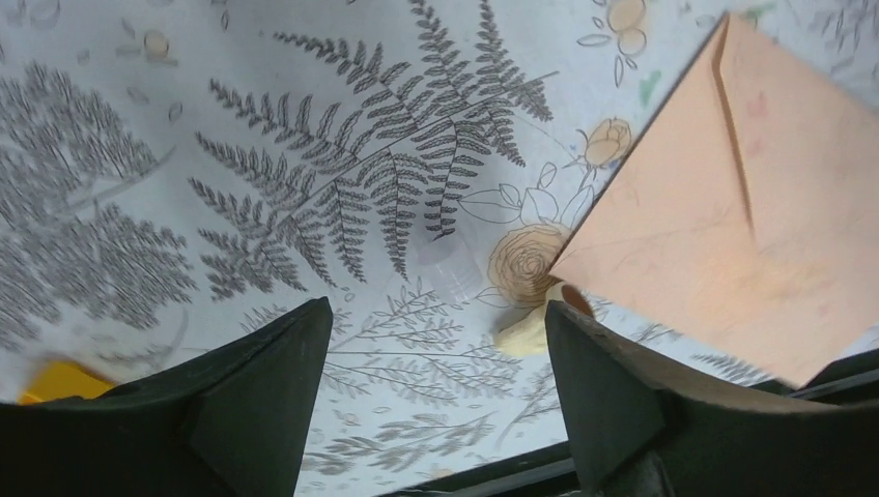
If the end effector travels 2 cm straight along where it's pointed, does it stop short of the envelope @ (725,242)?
yep
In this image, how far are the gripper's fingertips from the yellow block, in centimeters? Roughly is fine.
The straight-line distance between the gripper tips and the yellow block is 17 cm.
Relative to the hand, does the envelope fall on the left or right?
The side of the gripper that the envelope is on is the right.
